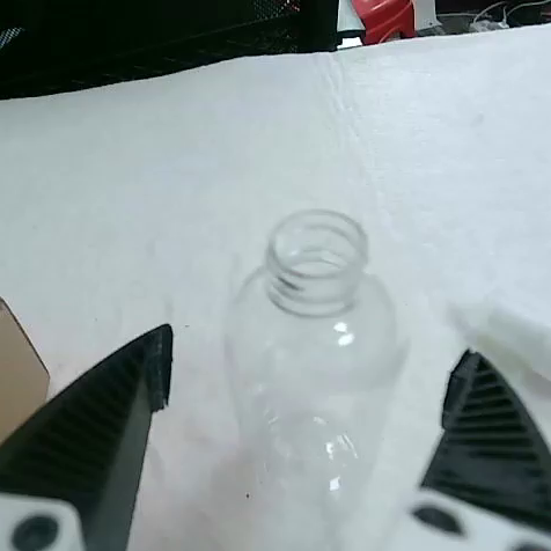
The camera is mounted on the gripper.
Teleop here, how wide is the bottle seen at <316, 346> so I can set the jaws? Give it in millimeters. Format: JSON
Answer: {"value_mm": 76}
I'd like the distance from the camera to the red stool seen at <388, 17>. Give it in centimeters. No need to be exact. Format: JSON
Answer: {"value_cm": 104}
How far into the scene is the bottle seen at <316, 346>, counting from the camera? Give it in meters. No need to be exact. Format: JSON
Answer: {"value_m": 0.24}
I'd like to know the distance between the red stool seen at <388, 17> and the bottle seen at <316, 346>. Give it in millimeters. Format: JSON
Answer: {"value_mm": 1018}
